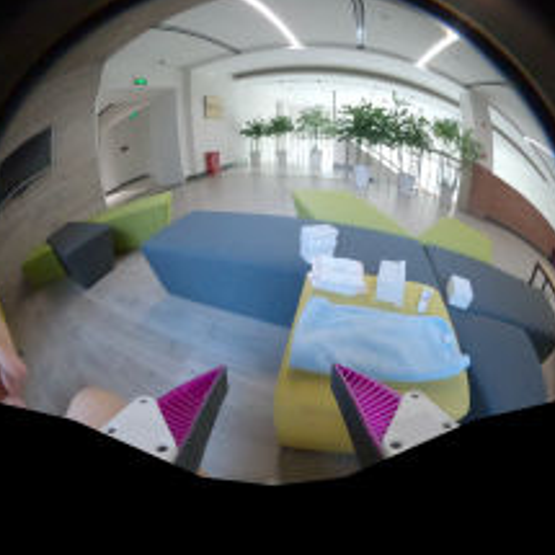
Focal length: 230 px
the small yellow-green desk @ (316, 401) z distance from camera	0.33 m
farthest of the towel @ (370, 334) and pixel (280, 130)	pixel (280, 130)
sensor-to-pixel (277, 349) distance	0.93 m
